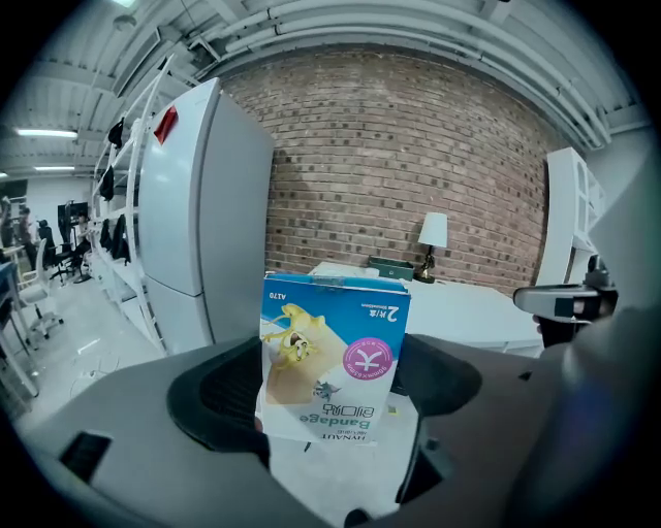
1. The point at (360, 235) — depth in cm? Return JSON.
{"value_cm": 96.0}
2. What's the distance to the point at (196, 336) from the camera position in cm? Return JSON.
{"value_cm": 56.9}
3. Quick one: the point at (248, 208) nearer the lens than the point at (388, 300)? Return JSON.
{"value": false}
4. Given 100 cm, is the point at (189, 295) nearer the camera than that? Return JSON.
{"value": true}
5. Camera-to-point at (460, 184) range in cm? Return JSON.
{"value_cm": 77.5}
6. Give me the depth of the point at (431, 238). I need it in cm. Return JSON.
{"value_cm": 76.8}
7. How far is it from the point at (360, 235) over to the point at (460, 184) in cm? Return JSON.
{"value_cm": 75.3}
